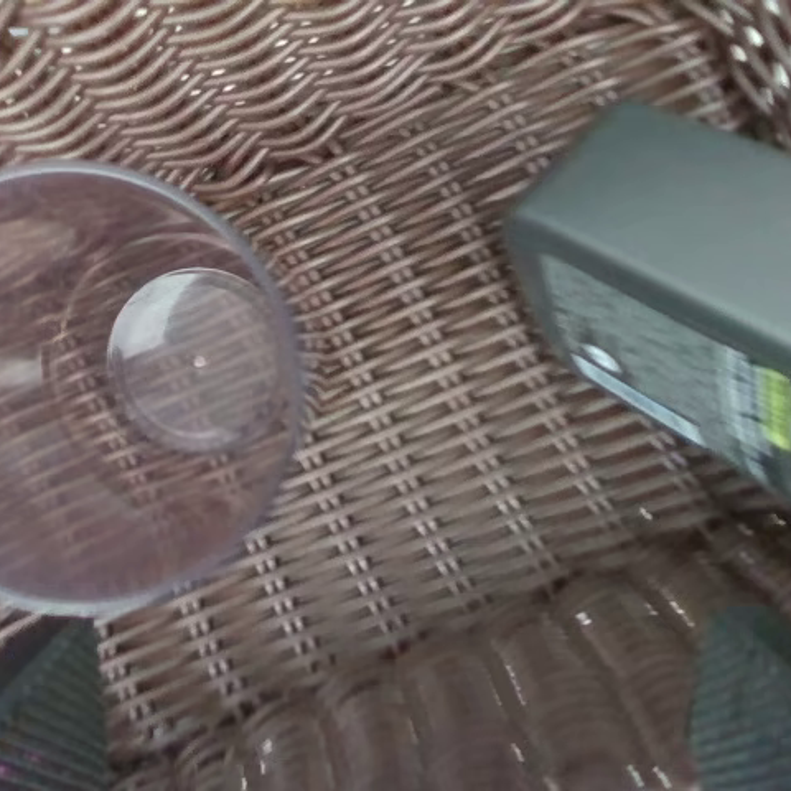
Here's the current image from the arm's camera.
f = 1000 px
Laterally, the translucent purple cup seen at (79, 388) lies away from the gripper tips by 72 mm left.
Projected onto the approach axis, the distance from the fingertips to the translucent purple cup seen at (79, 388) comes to 124 mm.
